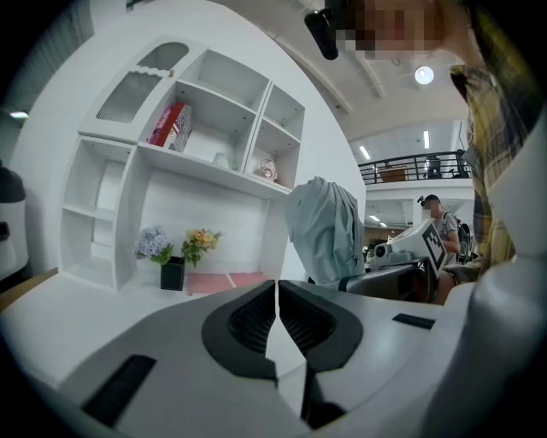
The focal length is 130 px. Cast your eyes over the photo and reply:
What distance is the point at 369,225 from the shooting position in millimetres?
5488

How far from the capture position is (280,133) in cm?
62.0

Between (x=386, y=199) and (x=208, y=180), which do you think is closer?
(x=208, y=180)

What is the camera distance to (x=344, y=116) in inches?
158.37

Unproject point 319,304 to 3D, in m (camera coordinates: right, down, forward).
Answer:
(0.026, 0.051, 0.065)

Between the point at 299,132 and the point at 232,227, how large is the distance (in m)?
0.699

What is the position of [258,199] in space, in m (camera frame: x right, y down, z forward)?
(-0.099, -0.112, 0.801)

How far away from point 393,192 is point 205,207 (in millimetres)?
4377

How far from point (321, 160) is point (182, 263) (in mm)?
1354

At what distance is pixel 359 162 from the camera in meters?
4.644

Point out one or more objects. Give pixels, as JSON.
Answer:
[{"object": "umbrella", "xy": [325, 227]}]

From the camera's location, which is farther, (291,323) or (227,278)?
(227,278)

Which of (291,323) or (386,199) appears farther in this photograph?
(386,199)

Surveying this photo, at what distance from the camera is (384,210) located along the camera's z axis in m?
4.326

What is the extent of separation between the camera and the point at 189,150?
56.2cm

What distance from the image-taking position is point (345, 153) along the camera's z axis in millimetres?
1520

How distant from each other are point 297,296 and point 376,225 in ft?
23.444

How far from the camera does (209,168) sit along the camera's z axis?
0.452 m
